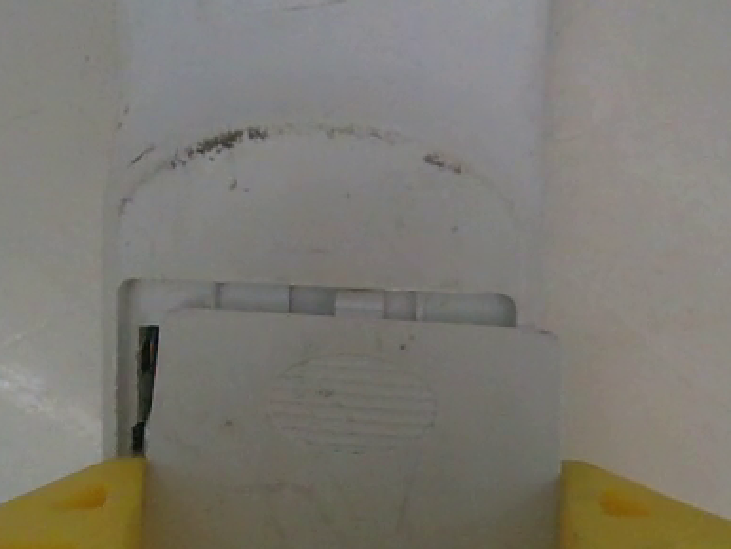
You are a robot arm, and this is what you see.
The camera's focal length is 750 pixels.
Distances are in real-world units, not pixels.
<question>how far point [373, 304] from point [673, 238]</question>
<answer>Around 4.6 cm.</answer>
<question>Give me the depth of point [707, 133].</question>
<answer>Around 10.4 cm.</answer>
<question>Report the depth value at point [384, 4].</question>
<answer>Around 8.7 cm.</answer>
<question>Guess how far point [597, 21] is from the lens.</question>
<answer>Around 10.3 cm.</answer>
<question>Checking: how far is point [373, 139] from my camera right now?</question>
<answer>Around 8.8 cm.</answer>
